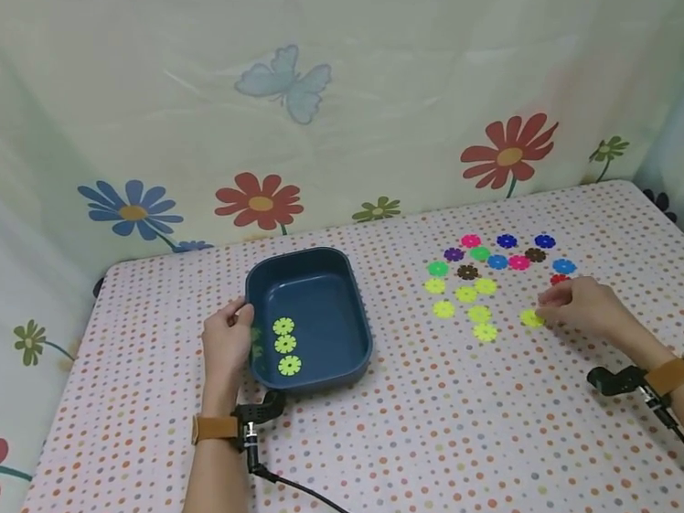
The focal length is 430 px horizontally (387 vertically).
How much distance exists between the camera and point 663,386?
0.438 meters

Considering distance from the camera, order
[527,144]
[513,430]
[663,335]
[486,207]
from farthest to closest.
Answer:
[486,207]
[527,144]
[663,335]
[513,430]

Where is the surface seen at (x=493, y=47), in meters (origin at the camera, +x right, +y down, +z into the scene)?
(0.200, -0.307, 0.563)

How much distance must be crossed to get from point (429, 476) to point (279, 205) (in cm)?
50.9

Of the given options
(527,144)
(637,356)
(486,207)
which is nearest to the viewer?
(637,356)

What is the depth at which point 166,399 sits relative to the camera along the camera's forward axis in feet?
2.090

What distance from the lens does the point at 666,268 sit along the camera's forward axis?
656 mm

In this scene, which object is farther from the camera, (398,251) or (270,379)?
(398,251)

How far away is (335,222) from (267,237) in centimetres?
13.6

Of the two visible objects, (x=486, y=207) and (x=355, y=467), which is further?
(x=486, y=207)

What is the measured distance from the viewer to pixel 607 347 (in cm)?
58.2

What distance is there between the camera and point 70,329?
723 mm

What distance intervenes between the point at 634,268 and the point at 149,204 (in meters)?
0.781

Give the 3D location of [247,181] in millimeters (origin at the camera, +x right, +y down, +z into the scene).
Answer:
(-155, -137, 711)

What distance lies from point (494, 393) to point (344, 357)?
0.207 m

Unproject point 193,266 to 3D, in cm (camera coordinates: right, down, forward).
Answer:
(-27.9, 2.0, 82.2)

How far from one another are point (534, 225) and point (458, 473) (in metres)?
0.463

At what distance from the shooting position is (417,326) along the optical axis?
0.653m

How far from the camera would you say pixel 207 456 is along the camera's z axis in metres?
0.474

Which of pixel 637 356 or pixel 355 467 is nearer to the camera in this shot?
pixel 637 356

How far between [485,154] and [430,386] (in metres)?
0.417

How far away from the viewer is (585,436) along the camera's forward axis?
51.6 cm

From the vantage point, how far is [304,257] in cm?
73.4
